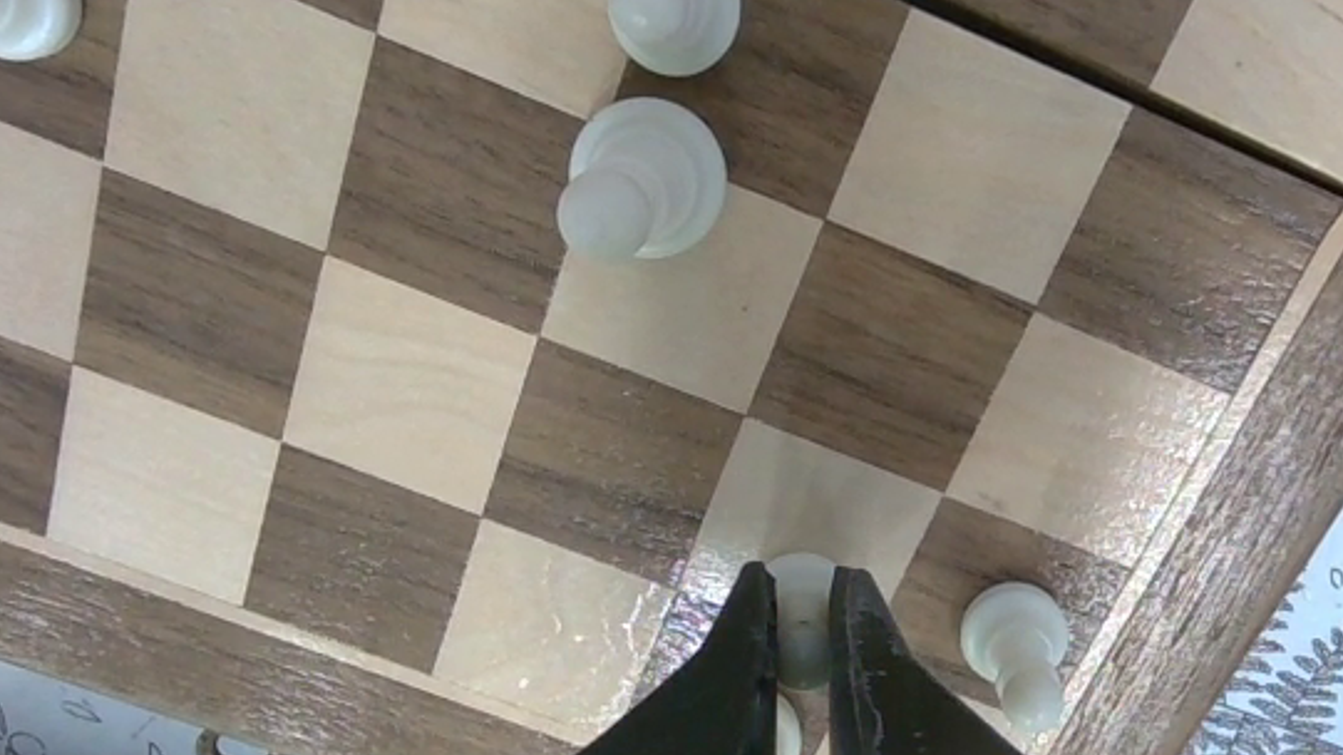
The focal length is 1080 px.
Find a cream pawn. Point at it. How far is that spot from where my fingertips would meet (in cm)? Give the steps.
Where the fingertips would meet: pixel (811, 589), depth ≈ 14.9 cm
Cream pawn: pixel (1016, 639), depth ≈ 15.4 cm
Forward = object depth − fingertip depth = 15.4 − 14.9 = 0.5 cm
Right of the fingertips ≈ 2.9 cm
Down from the fingertips ≈ 0.8 cm
Total distance = √(forward² + right² + down²) = √(0.5² + 2.9² + 0.8²) = 3.0 cm
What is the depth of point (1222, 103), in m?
0.136
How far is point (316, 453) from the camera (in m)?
0.156
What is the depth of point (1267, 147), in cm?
13.7
